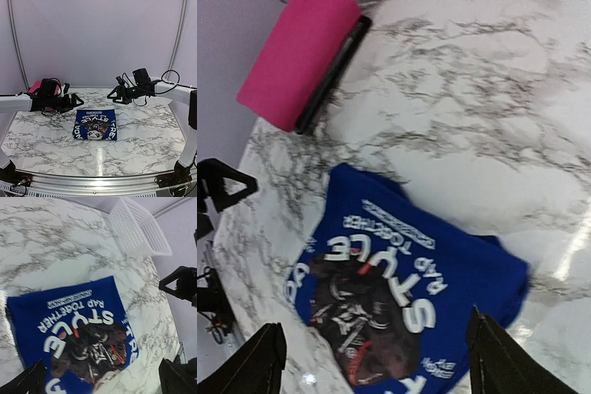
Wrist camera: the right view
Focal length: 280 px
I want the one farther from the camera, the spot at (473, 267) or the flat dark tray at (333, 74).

flat dark tray at (333, 74)

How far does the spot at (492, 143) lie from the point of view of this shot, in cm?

25.8

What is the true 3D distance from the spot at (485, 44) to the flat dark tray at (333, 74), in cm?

25.6

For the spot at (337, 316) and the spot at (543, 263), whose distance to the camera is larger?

spot at (337, 316)

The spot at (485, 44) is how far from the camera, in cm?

28.1

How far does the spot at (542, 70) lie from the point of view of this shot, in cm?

23.6

